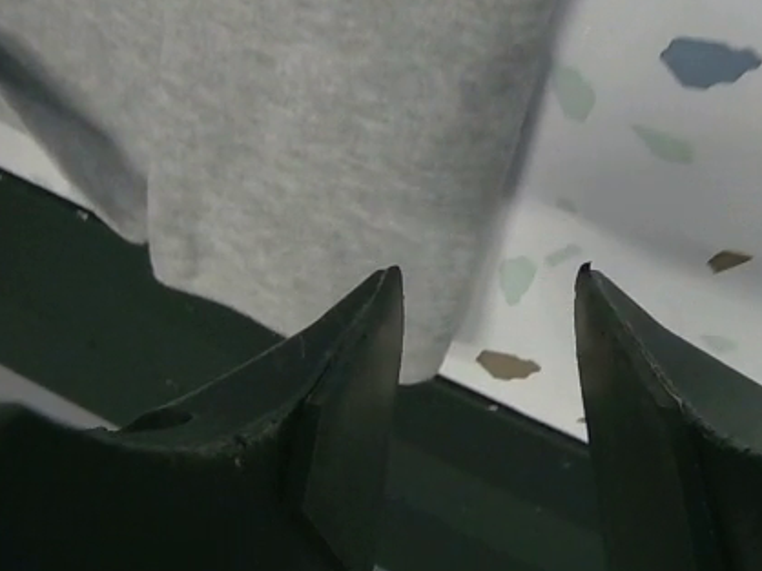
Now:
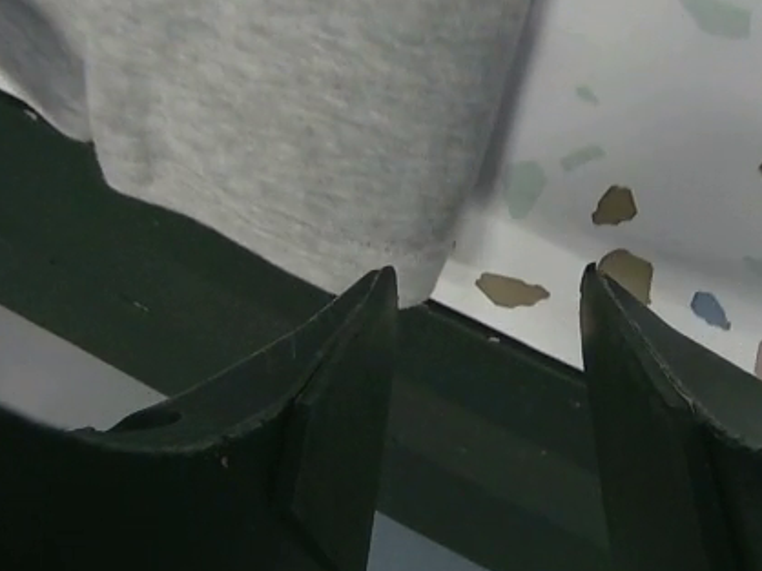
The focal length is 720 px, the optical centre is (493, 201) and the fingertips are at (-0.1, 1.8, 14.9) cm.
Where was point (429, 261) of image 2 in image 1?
[437, 342]
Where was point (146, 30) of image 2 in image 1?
[201, 153]
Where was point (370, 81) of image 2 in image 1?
[389, 196]
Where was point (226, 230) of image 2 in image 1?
[261, 317]
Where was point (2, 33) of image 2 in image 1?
[76, 154]
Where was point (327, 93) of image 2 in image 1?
[352, 206]
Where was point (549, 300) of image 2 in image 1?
[540, 372]
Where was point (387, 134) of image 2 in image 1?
[402, 238]
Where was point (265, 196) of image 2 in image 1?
[297, 289]
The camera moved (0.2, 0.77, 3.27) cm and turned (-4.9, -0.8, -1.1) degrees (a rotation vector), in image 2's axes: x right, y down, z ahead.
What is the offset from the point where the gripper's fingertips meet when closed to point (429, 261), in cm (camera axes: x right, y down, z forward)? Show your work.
Same point in image 1: (437, 342)
Lens distortion: small
Without the rotation = (437, 342) rotated by (4.9, 0.8, 1.1) degrees = (446, 278)
Parallax in x = 446 - 429 = 17 px
Pixels from centre = 446 - 493 = -47 px
Depth = (focal length × move right - pixels from centre × move ahead) / parallax = (720 × 0.2 - (-47) × 3.27) / 17 = (144 - (-153.69)) / 17 = 297.69 / 17 = 17.5 cm
Right of the camera = (x - centre x) × depth / focal length = (429 - 493) × 17.5 / 720 = -1.6 cm
Down from the camera = (y - centre y) × depth / focal length = (261 - 201) × 17.5 / 720 = 1.5 cm
From the fingertips = (right, down, depth) - fingertips = (-1.6, 1.5, 17.5) - (-0.1, 1.8, 14.9) = (-1.5, -0.3, 2.6) cm
Between the fingers? no
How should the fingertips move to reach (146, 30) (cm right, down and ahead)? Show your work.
Same point in image 1: (201, 153)
Lens distortion: small
Without the rotation = (201, 153) rotated by (4.9, 0.8, 1.1) degrees = (211, 86)
Parallax in x = 211 - 146 = 65 px
Pixels from centre = 211 - 493 = -282 px
Depth = (focal length × move right - pixels from centre × move ahead) / parallax = (720 × 0.2 - (-282) × 3.27) / 65 = (144 - (-922.14)) / 65 = 1066.14 / 65 = 16.4 cm
Right of the camera = (x - centre x) × depth / focal length = (146 - 493) × 16.4 / 720 = -7.9 cm
Down from the camera = (y - centre y) × depth / focal length = (30 - 201) × 16.4 / 720 = -3.9 cm
From the fingertips = (right, down, depth) - fingertips = (-7.9, -3.9, 16.4) - (-0.1, 1.8, 14.9) = (-7.8, -5.7, 1.5) cm
Between the fingers? no
